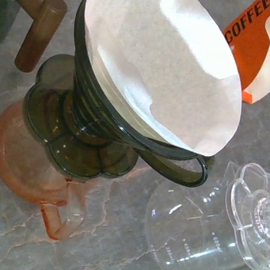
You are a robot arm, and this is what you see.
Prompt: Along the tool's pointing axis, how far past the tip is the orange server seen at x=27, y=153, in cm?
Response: around 15.2 centimeters

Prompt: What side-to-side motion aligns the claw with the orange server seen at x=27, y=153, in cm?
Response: left 7.4 centimeters

